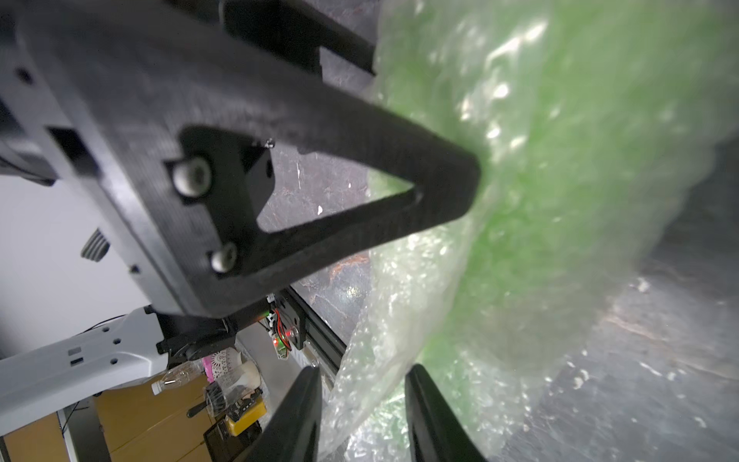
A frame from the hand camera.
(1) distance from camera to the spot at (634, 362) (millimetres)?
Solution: About 111 mm.
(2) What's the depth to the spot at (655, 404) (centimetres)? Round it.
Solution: About 11 cm.
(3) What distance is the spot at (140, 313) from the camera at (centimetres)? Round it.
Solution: About 29 cm.
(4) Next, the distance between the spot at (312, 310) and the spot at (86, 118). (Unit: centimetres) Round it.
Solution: About 32 cm.
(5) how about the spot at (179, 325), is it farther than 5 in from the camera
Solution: Yes.
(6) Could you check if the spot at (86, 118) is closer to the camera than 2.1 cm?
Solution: No.
